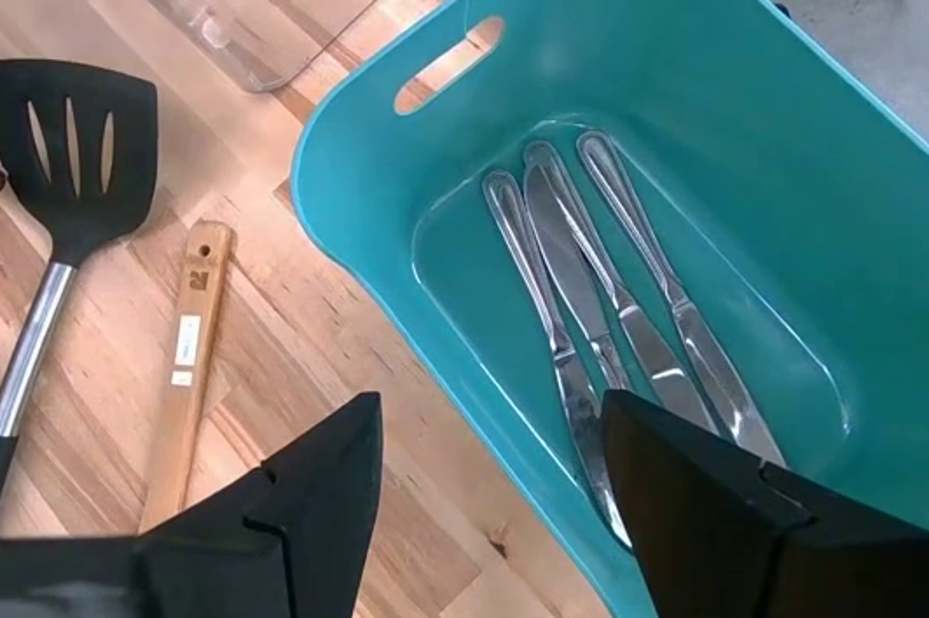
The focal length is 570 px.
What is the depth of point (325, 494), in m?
0.069
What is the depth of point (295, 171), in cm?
21.5
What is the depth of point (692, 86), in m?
0.261
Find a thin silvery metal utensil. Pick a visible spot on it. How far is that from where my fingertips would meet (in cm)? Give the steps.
Where the fingertips would meet: at (501, 412), depth ≈ 10.9 cm
Thin silvery metal utensil: at (500, 185), depth ≈ 32.6 cm
Ahead = object depth - fingertip depth = 32.6 - 10.9 = 21.7 cm
Right of the fingertips ≈ 2.1 cm
Down from the fingertips ≈ -9.4 cm
Straight-line distance = sqrt(ahead^2 + right^2 + down^2) = sqrt(21.7^2 + 2.1^2 + (-9.4)^2) = 23.7 cm
